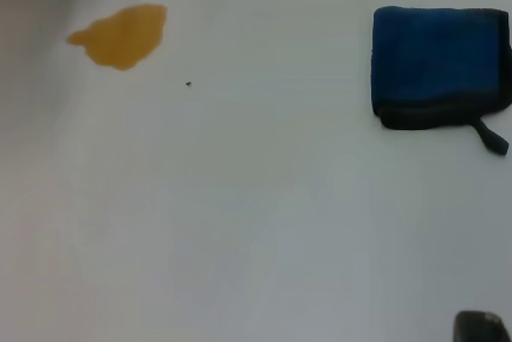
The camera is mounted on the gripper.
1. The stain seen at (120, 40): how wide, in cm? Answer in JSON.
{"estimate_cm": 6.9}
